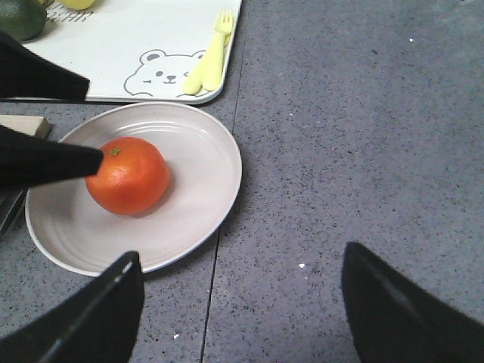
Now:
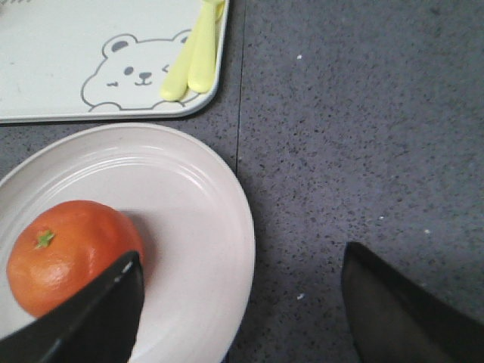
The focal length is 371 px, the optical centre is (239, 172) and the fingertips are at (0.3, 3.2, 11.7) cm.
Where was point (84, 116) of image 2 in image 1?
[127, 99]
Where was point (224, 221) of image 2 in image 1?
[222, 165]
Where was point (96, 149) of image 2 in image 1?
[136, 118]
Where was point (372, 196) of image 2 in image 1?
[319, 158]
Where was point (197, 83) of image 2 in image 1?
[208, 84]
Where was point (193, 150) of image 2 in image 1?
[205, 122]
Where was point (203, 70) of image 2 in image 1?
[212, 76]
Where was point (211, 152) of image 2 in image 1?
[218, 122]
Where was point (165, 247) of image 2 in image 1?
[180, 181]
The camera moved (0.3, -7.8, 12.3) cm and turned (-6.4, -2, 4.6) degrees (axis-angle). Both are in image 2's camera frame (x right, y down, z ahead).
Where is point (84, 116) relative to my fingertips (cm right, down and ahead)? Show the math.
Match in image 1: (127, 99)
Lens distortion: small
Corrected for the turn = (127, 99) rotated by (6.4, 2, -4.6) degrees = (131, 65)
Disparity in y = 65 − 116 = -51 px
Pixels from centre = 65 − 172 = -107 px
Depth = (focal length × move down − pixels from centre × move ahead) ÷ disparity = (371 × (-7.8) − (-107) × 12.3) ÷ (-51) = (-2893.8 − (-1316.1)) ÷ (-51) = -1577.7 ÷ (-51) = 30.9 cm
Right of the camera = (x − centre x) × depth ÷ focal length = (84 − 239) × 30.9 ÷ 371 = -12.9 cm
Down from the camera = (y − centre y) × depth ÷ focal length = (116 − 172) × 30.9 ÷ 371 = -4.7 cm
Offset = (right, down, depth) − fingertips = (-12.9, -4.7, 30.9) − (0.3, 3.2, 11.7) = (-13.2, -7.9, 19.2) cm
Between the fingers? no
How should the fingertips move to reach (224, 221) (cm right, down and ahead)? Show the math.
Match in image 1: (222, 165)
Lens distortion: small
Corrected for the turn = (222, 165) rotated by (6.4, 2, -4.6) degrees = (233, 124)
Disparity in y = 124 − 221 = -97 px
Pixels from centre = 124 − 172 = -48 px
Depth = (focal length × move down − pixels from centre × move ahead) ÷ disparity = (371 × (-7.8) − (-48) × 12.3) ÷ (-97) = (-2893.8 − (-590.4)) ÷ (-97) = -2303.4 ÷ (-97) = 23.7 cm
Right of the camera = (x − centre x) × depth ÷ focal length = (224 − 239) × 23.7 ÷ 371 = -1.0 cm
Down from the camera = (y − centre y) × depth ÷ focal length = (221 − 172) × 23.7 ÷ 371 = 3.1 cm
Offset = (right, down, depth) − fingertips = (-1.0, 3.1, 23.7) − (0.3, 3.2, 11.7) = (-1.3, -0.1, 12.0) cm
Between the fingers? no
